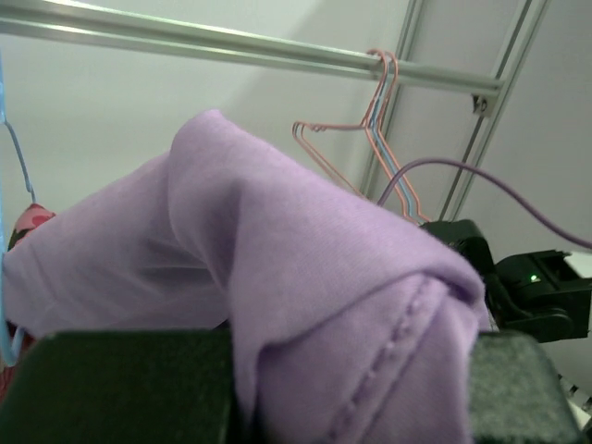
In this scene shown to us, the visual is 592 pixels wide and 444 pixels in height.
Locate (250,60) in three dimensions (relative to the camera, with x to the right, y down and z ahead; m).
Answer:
(-0.054, -0.180, 0.395)

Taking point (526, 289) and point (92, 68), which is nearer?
point (526, 289)

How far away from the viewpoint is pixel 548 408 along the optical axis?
2.9 centimetres

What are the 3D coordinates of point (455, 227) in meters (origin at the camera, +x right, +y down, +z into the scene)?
(0.145, 0.002, 0.334)

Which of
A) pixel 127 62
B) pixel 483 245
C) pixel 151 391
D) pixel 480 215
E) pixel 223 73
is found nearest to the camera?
pixel 151 391

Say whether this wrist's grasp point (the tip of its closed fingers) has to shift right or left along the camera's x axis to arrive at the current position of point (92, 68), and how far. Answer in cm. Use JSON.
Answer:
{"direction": "left", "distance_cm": 32.8}

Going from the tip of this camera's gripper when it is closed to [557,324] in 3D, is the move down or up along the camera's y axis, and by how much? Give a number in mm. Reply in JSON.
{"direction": "down", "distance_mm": 69}

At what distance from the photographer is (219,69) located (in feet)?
2.270

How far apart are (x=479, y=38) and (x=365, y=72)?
17.38 inches

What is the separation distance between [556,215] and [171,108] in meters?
0.781

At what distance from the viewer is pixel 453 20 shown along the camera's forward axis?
2.625 feet

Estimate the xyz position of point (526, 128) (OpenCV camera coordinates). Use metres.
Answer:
(0.462, -0.196, 0.727)

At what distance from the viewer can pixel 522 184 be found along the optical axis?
75.7 cm

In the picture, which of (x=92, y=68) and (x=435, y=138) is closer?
(x=92, y=68)

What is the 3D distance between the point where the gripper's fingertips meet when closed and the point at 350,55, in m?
0.400

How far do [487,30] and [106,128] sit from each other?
0.773 meters

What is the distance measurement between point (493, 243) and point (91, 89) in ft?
2.858

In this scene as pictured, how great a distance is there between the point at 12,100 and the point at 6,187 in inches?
5.63

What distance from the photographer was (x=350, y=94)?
920mm

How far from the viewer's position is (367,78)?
495 millimetres

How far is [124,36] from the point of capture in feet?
1.061

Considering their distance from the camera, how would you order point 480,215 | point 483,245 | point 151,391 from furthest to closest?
1. point 480,215
2. point 483,245
3. point 151,391

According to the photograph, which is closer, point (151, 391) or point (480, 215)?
point (151, 391)

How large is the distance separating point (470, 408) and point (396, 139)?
105.9 cm

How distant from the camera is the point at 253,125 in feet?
2.616

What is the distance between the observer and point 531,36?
25.55 inches

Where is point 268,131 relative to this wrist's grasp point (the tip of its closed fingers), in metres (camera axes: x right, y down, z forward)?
(-0.068, -0.231, 0.679)
